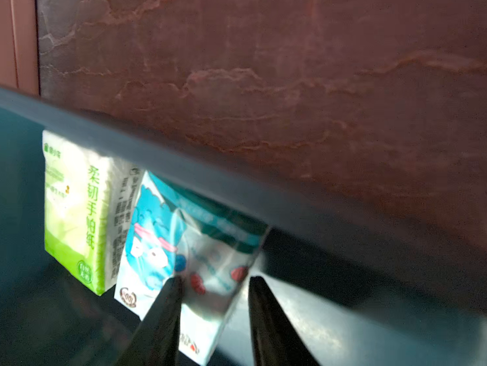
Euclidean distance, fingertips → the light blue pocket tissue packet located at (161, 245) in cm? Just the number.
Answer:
3.0
